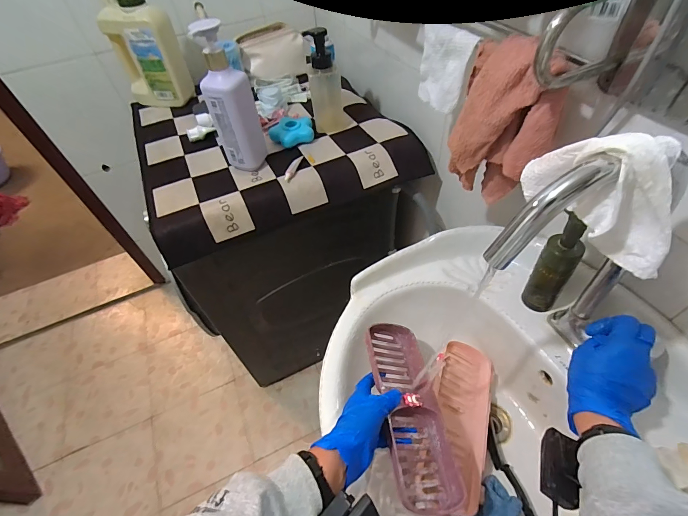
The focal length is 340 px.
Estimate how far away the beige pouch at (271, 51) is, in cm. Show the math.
Endpoints: (242, 62), (304, 43)
Physical span: about 17.9 cm
Span in the image = sqrt((304 - 242)^2 + (62 - 43)^2) = 65 px
Distance from the camera = focal length * physical span / span in the image = 340 * 17.9 / 65 = 93.6 cm
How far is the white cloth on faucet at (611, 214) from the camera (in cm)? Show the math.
Endpoints: (522, 187), (673, 188)
Physical span: about 12.9 cm
Span in the image = sqrt((673 - 522)^2 + (188 - 187)^2) = 151 px
Distance from the camera = focal length * physical span / span in the image = 340 * 12.9 / 151 = 29.0 cm
